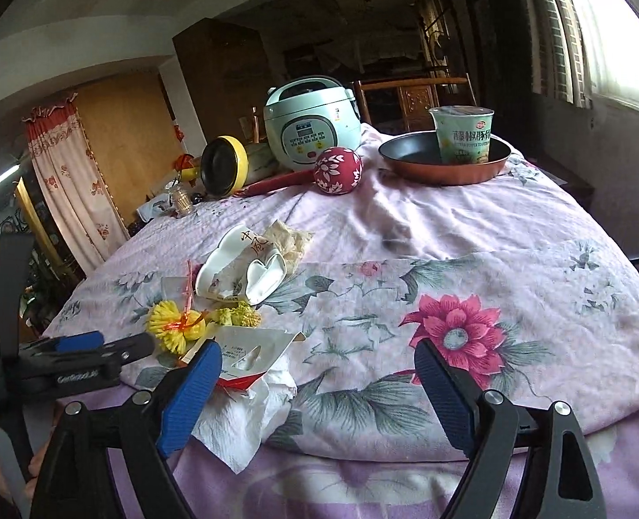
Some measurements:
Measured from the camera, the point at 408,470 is 10.8 centimeters away.
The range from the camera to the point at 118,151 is 160.1 centimeters.
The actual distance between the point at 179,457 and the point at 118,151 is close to 233.4 centimeters.
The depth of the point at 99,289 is 37.8 centimeters.
